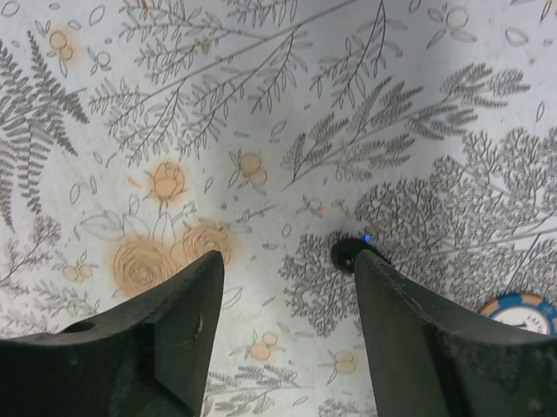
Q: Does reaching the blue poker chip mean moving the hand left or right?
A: right
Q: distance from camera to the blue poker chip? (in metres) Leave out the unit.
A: 0.177
